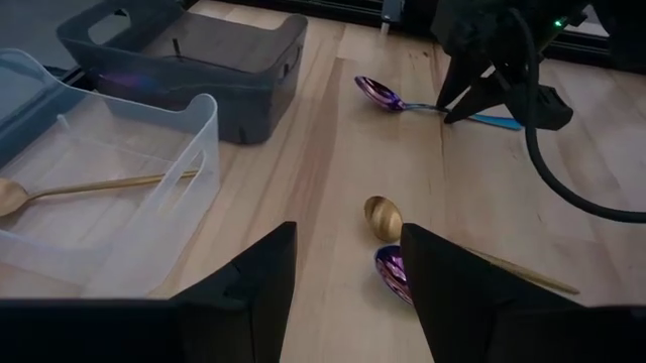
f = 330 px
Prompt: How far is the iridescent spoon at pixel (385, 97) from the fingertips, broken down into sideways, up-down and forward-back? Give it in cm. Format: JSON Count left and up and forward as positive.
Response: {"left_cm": -5.7, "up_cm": 2.2, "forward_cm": 28.7}

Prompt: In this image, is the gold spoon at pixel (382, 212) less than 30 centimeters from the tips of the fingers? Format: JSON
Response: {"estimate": true}

